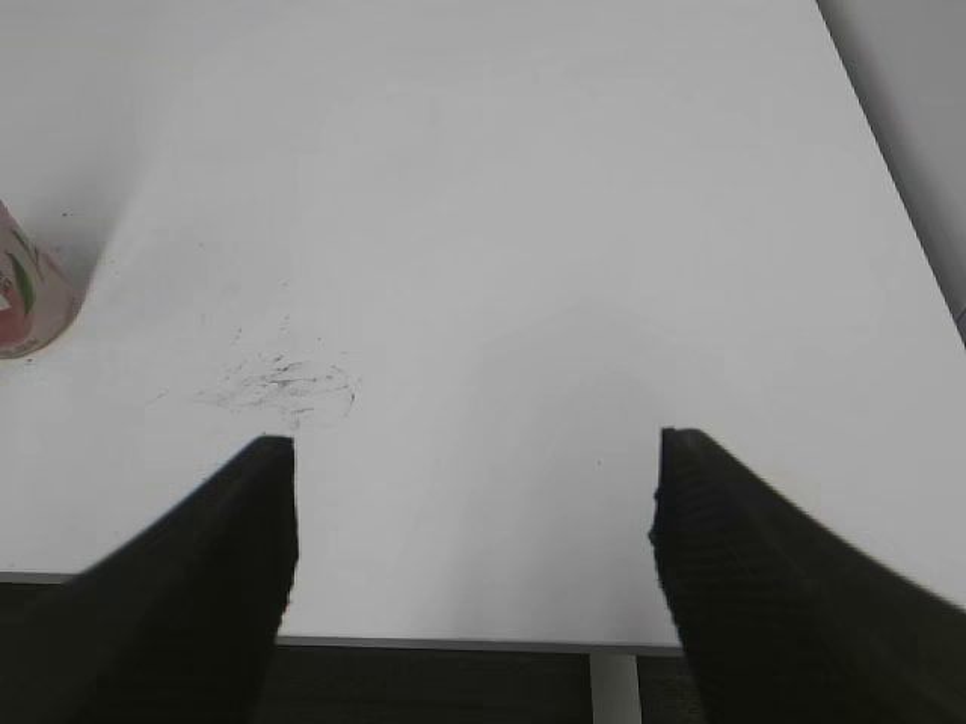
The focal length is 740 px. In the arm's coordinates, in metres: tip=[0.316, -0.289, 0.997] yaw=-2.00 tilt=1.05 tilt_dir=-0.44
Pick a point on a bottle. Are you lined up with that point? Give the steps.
Bottle: pixel (38, 300)
Going straight down, the gripper lands at: (455, 720)
Offset right in the image ≈ -0.226 m
Offset up in the image ≈ 0.202 m
Image right, in the arm's axes = (cos(yaw), sin(yaw)) = (cos(-2.00), sin(-2.00)) = (-0.416, -0.909)
Image up, in the arm's axes = (-sin(yaw), cos(yaw)) = (0.909, -0.416)
Move = offset right × image right + offset up × image up = -0.226 × (-0.416, -0.909) + 0.202 × (0.909, -0.416) = (0.278, 0.121) m
New position = tip + move = (0.316, -0.289) + (0.278, 0.121) = (0.594, -0.168) m
Distance to move = √(0.278² + 0.121²) = 0.303 m
Lined up (within 0.02 m)? 0.303 ≥ 0.02, so no
